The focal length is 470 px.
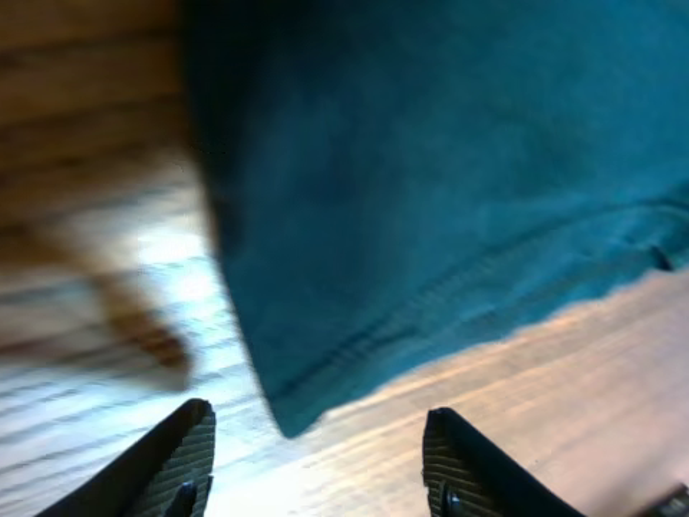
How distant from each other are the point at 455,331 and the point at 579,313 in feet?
0.206

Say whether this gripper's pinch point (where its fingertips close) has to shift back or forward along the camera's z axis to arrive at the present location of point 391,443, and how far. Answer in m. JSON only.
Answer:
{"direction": "forward", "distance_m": 0.059}

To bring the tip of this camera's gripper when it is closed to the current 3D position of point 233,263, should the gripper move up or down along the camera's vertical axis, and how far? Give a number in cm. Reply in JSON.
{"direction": "up", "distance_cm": 3.3}

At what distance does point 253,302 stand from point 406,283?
3.8 cm

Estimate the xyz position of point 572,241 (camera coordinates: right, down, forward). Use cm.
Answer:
(6.5, -0.5, 13.6)

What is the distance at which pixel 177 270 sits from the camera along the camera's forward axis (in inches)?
3.32

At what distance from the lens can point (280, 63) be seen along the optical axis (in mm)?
74

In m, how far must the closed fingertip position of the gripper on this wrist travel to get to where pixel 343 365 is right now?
0.023

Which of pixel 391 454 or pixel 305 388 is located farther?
pixel 391 454

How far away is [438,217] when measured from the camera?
4.17 inches

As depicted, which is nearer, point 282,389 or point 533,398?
point 282,389

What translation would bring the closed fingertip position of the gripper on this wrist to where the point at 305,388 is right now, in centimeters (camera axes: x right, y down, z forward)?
(-0.4, -0.2, 2.0)

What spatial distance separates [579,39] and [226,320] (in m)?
0.095

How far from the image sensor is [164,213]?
0.078 metres

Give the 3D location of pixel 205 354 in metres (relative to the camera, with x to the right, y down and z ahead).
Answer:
(-0.030, 0.020, 0.098)

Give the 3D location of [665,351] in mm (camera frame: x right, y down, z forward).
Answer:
(154, 45, 229)

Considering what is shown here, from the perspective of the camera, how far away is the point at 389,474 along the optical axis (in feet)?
0.544

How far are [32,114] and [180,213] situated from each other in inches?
1.01

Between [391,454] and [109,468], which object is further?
[391,454]

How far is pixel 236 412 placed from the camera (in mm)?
112

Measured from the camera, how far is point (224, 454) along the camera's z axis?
0.387 ft

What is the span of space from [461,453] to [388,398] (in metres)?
0.068

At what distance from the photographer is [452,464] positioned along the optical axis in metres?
0.077

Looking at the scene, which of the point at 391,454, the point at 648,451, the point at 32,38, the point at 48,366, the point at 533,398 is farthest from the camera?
the point at 648,451

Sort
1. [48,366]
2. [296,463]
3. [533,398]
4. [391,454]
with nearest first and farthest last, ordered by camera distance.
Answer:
1. [48,366]
2. [296,463]
3. [391,454]
4. [533,398]

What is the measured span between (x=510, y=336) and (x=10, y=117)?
141mm

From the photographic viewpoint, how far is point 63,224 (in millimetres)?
71
